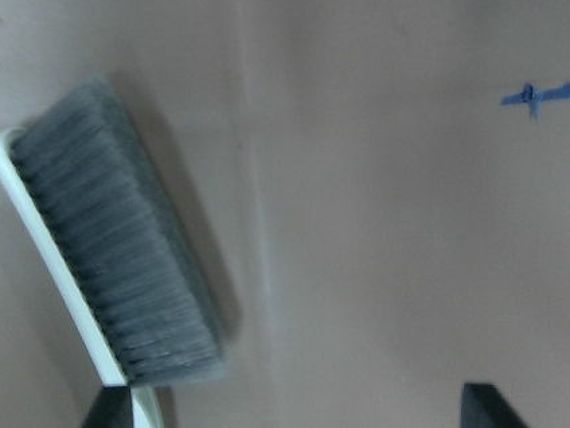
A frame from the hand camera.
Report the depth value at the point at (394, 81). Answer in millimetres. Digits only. 278
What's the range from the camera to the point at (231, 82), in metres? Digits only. 0.270
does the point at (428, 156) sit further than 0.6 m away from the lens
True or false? False
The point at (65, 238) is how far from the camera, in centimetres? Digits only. 27.5
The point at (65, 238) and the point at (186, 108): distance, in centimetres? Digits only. 7.9
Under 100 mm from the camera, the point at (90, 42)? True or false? False
